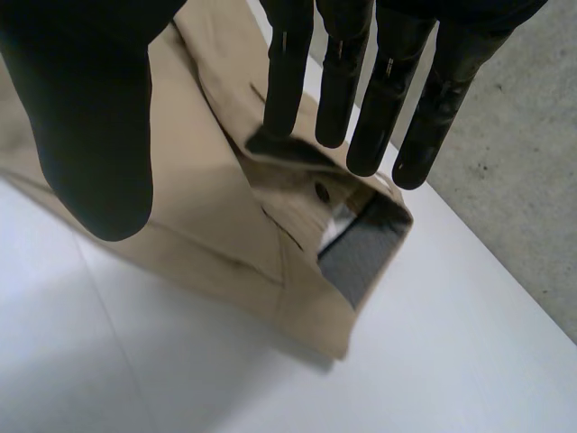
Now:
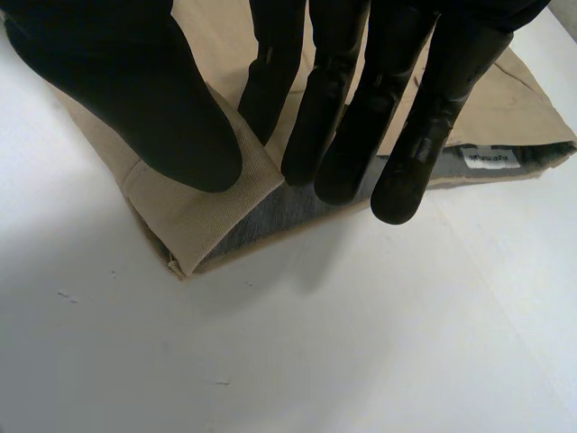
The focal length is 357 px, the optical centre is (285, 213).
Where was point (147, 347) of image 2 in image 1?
out of view
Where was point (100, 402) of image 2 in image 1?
out of view
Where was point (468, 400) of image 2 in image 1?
out of view
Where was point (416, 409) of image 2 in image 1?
out of view
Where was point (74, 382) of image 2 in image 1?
out of view
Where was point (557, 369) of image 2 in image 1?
out of view
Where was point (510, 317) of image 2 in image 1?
out of view
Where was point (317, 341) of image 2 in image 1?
out of view
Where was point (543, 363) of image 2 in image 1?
out of view
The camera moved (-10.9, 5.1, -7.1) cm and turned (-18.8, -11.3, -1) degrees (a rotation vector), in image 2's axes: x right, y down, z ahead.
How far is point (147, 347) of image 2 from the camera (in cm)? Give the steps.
In image 1: out of view, so can't triangulate
Depth: about 12.9 cm
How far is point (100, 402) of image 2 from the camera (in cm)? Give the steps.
In image 1: out of view, so can't triangulate
Depth: about 11.7 cm
